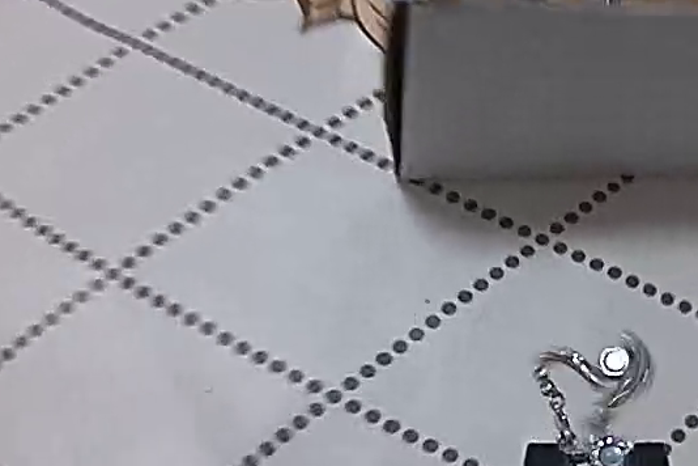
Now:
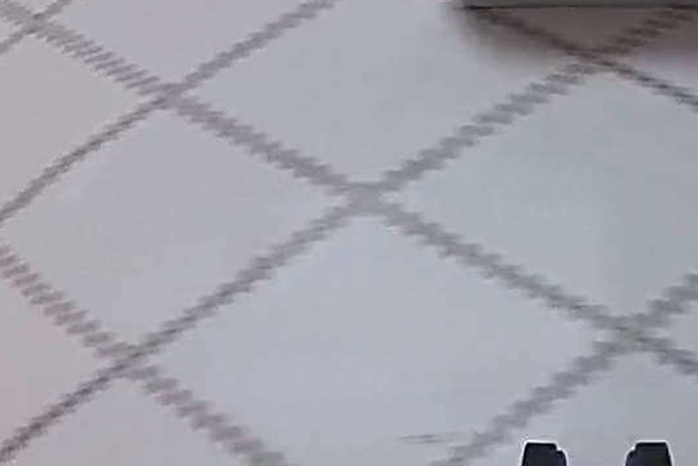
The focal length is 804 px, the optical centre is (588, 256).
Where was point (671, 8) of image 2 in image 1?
[605, 178]
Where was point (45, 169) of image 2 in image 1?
out of view
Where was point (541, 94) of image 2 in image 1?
[485, 281]
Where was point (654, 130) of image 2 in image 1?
[594, 314]
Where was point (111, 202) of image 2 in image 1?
[69, 391]
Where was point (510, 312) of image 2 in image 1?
out of view
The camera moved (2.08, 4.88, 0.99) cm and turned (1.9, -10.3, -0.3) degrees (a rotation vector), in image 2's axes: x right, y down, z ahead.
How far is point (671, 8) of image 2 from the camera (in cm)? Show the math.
Same point in image 1: (605, 178)
Lens distortion: too large to triangulate
Estimated depth ≈ 19.4 cm
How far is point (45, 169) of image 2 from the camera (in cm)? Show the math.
Same point in image 1: out of view, so can't triangulate
Estimated depth ≈ 16.6 cm
